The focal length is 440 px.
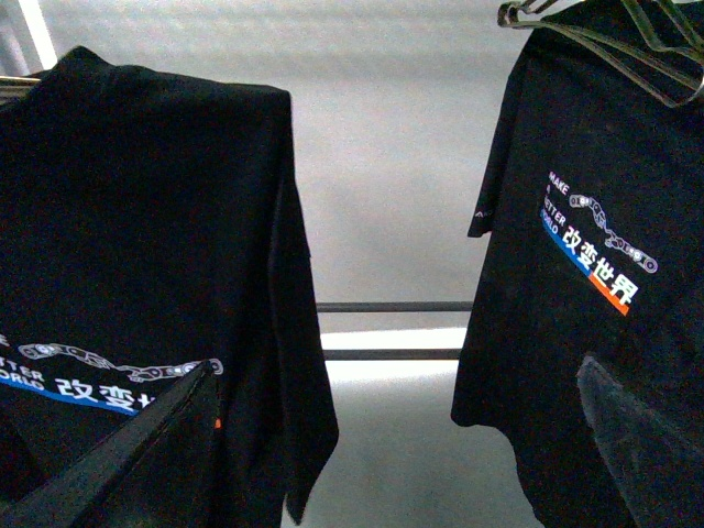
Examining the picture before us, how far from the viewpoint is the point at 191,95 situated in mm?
223

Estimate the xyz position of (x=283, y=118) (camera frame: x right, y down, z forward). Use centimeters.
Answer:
(-3.7, -8.1, 23.4)

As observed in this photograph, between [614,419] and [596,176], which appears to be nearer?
[614,419]

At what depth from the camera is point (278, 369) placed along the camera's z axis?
1.019ft

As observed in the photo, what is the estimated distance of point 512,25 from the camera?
0.570 meters

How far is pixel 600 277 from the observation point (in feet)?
1.739

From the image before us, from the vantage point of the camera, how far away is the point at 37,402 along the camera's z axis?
0.376 meters

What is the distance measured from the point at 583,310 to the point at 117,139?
1.836ft

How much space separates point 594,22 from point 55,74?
0.493m

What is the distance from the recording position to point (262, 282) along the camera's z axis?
27.9cm

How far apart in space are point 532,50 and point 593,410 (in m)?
0.601

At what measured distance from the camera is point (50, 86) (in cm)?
21.1

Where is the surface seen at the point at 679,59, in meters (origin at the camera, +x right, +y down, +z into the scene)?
(0.248, -0.159, 0.330)

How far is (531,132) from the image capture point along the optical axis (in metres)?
0.603

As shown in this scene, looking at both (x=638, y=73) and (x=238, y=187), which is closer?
(x=238, y=187)

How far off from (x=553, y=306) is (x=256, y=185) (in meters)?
0.533

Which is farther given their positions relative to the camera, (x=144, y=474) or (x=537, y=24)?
(x=537, y=24)
